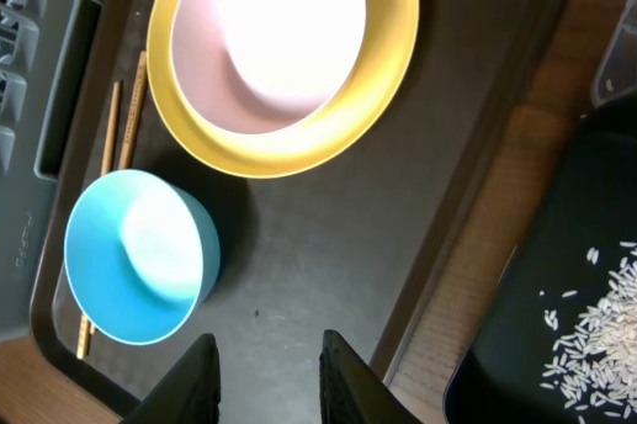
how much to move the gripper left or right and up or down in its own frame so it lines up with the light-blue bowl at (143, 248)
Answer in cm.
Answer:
To line the gripper up with the light-blue bowl at (143, 248) in its own frame, it should move 9.6 centimeters left and 8.3 centimeters down.
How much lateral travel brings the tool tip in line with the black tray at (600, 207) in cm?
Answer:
Maybe 17.7 centimeters right.
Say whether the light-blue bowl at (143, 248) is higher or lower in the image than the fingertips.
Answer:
The light-blue bowl at (143, 248) is higher in the image.
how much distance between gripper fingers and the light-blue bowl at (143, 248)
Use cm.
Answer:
The fingertips are 24.6 centimeters from the light-blue bowl.
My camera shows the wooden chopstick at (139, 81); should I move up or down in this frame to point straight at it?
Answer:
It has to go up to point at the wooden chopstick at (139, 81).
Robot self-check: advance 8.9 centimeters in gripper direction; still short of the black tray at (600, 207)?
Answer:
yes
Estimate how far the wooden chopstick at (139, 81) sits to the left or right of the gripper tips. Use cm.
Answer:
9.7 centimeters left, roughly.
